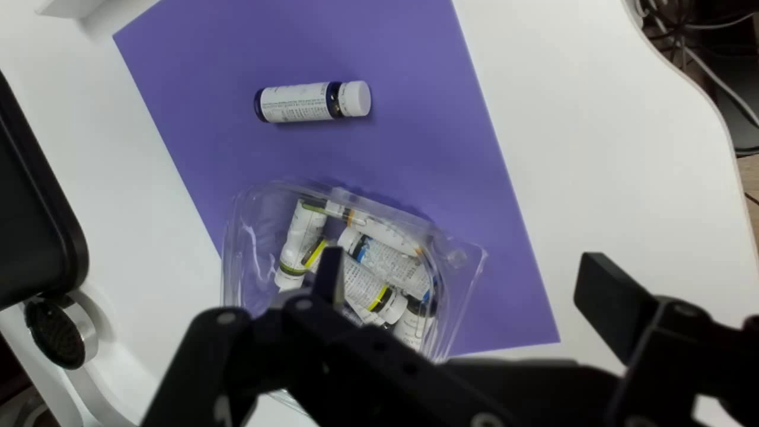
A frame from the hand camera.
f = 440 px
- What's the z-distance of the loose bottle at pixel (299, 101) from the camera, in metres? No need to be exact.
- approx. 0.28 metres
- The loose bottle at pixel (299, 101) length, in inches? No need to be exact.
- approx. 3 inches
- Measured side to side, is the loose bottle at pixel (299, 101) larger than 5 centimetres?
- no
